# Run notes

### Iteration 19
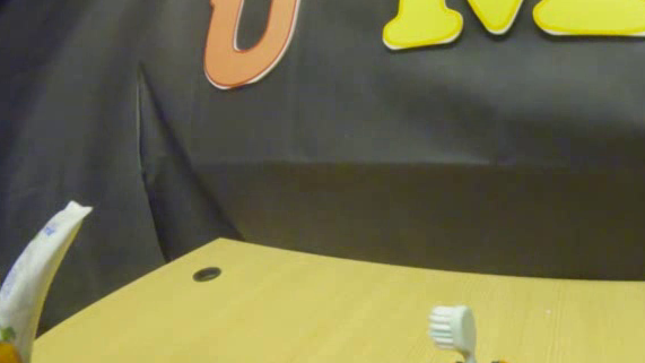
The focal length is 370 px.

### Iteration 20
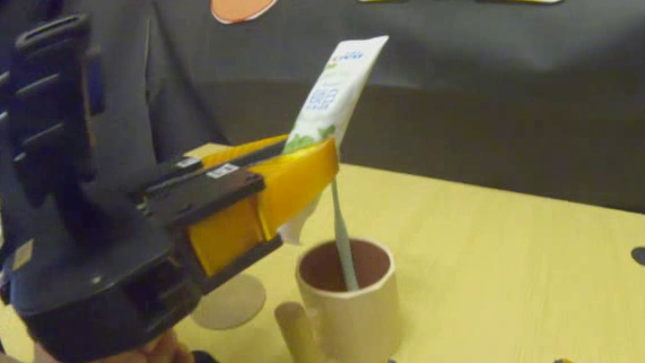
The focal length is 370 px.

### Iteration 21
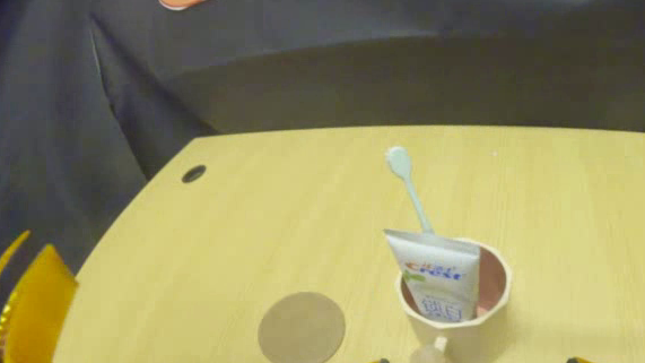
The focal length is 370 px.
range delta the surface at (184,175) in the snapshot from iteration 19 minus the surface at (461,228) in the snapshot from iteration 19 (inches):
14.9
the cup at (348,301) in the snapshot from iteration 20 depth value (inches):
9.2
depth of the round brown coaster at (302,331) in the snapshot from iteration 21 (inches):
12.4
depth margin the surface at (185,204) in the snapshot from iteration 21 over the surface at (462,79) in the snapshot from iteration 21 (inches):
3.9
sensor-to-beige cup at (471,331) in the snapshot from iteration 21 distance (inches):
7.1
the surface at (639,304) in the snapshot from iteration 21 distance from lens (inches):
8.2
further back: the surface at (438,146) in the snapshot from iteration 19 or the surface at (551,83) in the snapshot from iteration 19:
surface at (438,146) in the snapshot from iteration 19
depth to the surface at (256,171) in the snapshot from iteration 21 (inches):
23.5
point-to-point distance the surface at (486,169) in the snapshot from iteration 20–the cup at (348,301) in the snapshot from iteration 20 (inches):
16.4
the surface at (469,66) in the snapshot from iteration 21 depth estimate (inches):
18.8
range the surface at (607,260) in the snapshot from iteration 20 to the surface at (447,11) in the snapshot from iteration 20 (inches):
18.0
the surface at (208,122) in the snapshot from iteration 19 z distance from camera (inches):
29.5
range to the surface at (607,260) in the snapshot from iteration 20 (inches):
12.4
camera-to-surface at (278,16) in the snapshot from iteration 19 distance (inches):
23.8
